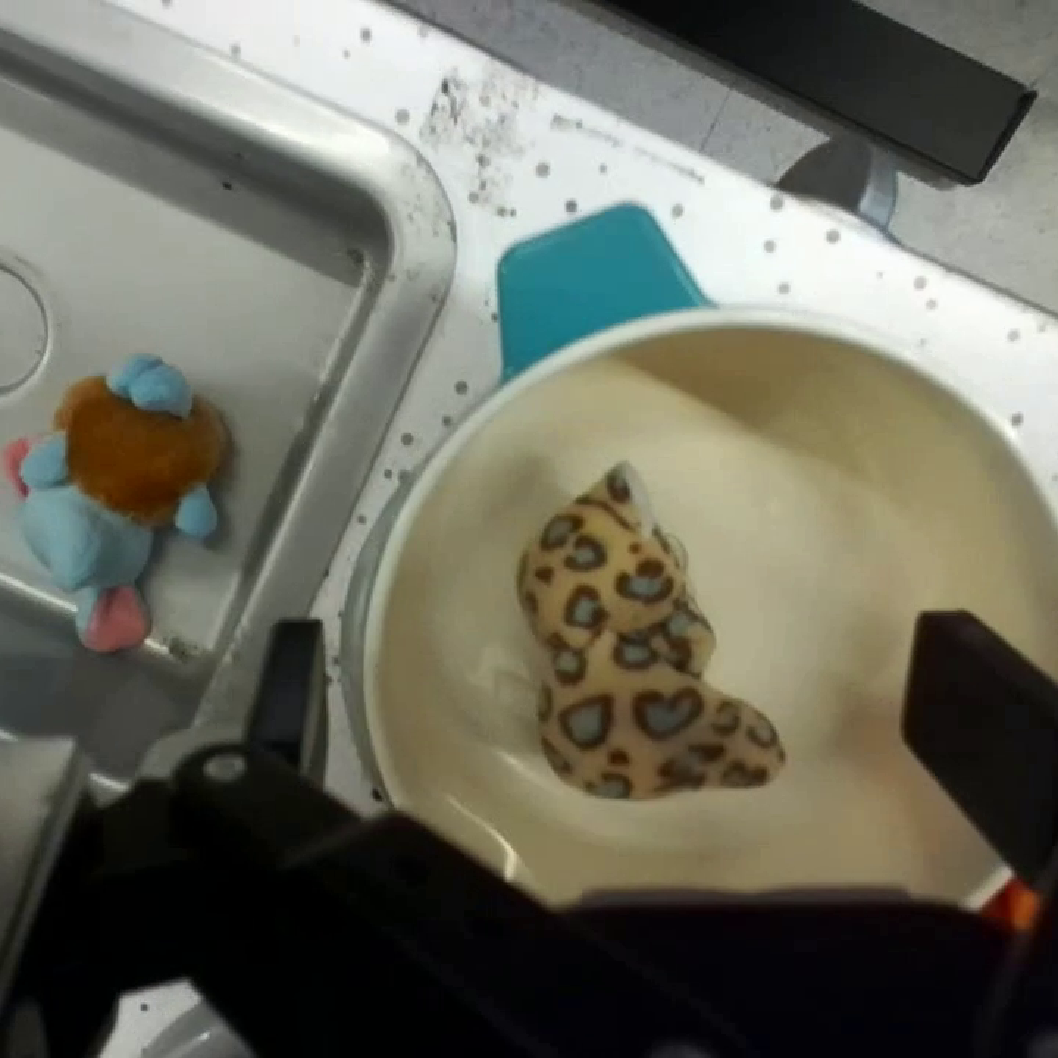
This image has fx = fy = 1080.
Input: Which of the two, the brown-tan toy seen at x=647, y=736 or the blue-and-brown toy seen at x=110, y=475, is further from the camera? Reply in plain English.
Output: The blue-and-brown toy is further away.
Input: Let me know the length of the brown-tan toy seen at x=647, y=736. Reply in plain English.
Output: It's 6.2 centimetres long.
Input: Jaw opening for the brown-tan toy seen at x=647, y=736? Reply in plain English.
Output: 3.9 centimetres wide.
